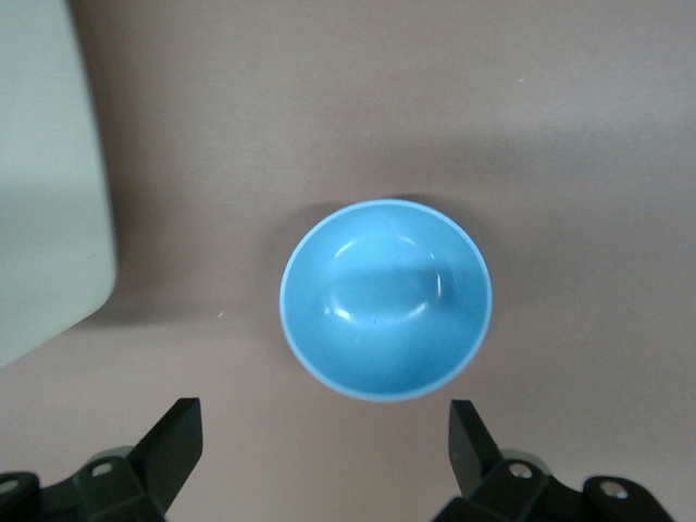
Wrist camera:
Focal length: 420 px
**Can you estimate how wide the blue bowl actually is?**
About 5.3 inches.

**Guess how far the blue bowl is from the lens.**
About 12.1 inches.

